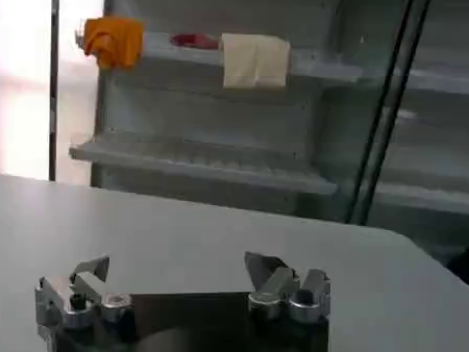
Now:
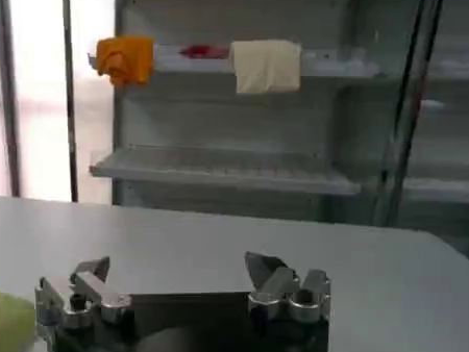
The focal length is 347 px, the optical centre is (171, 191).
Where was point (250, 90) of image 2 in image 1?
[237, 83]
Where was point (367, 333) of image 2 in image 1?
[343, 326]
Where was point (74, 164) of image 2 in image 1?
[54, 144]
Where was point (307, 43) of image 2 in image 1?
[294, 42]
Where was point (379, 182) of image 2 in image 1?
[355, 184]
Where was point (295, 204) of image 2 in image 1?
[271, 200]
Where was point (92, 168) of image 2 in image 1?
[72, 150]
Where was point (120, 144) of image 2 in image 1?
[102, 128]
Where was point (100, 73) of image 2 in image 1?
[87, 53]
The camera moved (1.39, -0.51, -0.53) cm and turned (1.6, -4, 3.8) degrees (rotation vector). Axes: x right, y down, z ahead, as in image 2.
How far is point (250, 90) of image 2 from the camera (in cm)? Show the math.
In image 1: (237, 83)
Lens distortion: small
With the camera's turn undone = (237, 83) rotated by (-1.6, 4, -3.8) degrees = (255, 87)
Disparity in x = 255 − 250 = 5 px, too small to triangulate
Estimated depth ≈ 105.6 cm
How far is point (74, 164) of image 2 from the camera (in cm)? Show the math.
In image 1: (54, 144)
Lens distortion: small
With the camera's turn undone = (54, 144) rotated by (-1.6, 4, -3.8) degrees = (78, 162)
Disparity in x = 78 − 74 = 4 px, too small to triangulate
Estimated depth ≈ 111.9 cm
